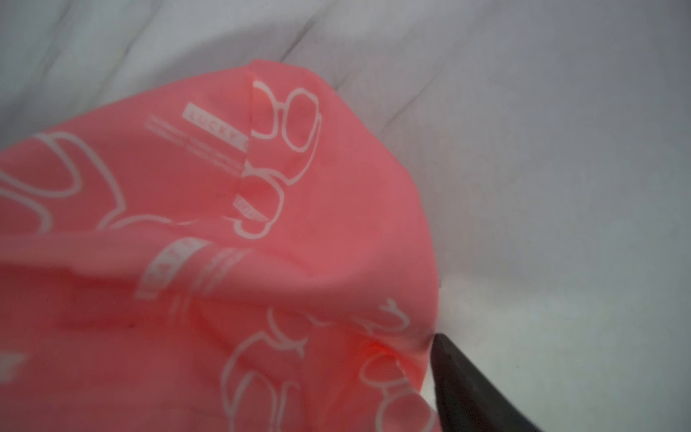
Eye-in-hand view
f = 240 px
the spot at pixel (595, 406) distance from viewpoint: 11.1 cm
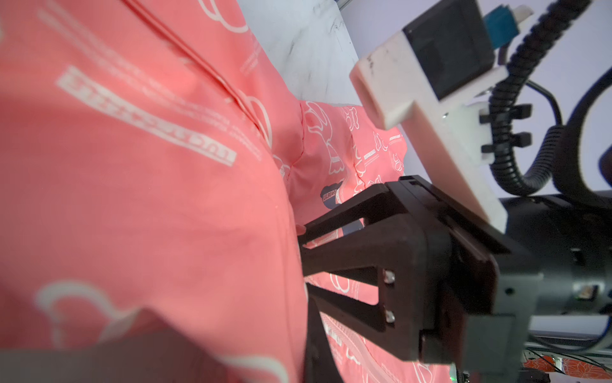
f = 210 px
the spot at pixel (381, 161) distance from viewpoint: 27.9 cm
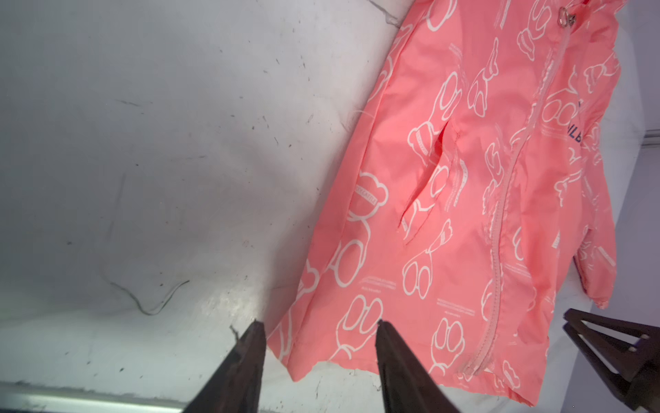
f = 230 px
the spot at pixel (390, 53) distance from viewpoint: 16.4 cm
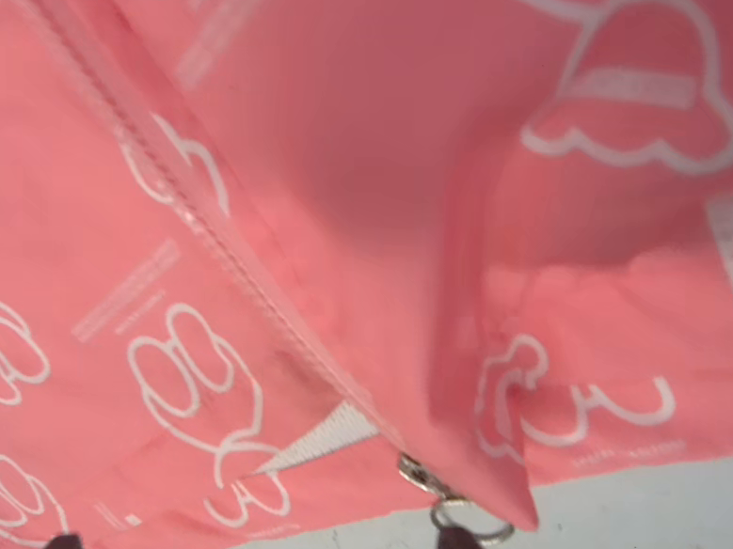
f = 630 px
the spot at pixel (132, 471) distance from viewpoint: 18.1 cm
